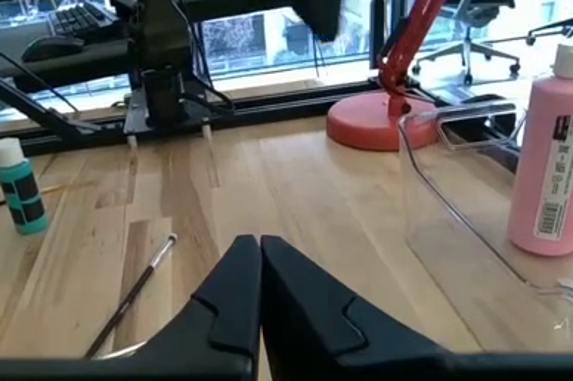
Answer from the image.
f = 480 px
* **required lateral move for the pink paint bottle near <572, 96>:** Right
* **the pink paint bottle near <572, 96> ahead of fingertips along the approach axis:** 8.9 inches
